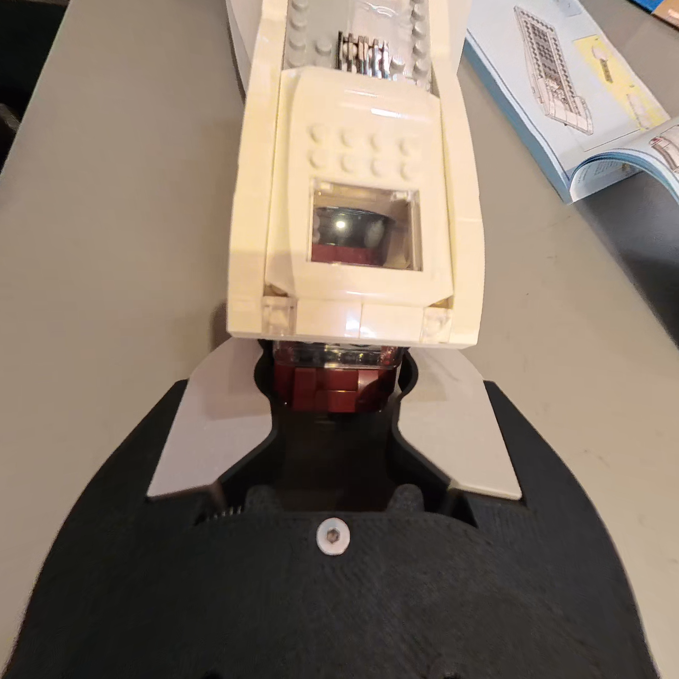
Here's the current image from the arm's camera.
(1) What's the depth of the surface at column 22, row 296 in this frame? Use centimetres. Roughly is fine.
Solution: Its depth is about 13 cm.
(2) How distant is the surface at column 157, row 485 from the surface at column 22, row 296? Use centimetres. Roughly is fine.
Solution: Looks like 14 cm.
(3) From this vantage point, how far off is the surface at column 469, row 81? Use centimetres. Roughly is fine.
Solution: Roughly 20 cm.
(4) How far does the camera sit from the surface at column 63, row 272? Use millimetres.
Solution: It's about 138 mm away.
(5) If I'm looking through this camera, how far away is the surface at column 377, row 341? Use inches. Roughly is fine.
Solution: I'd say 3 in.
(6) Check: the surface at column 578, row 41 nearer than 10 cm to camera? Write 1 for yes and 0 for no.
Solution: 0
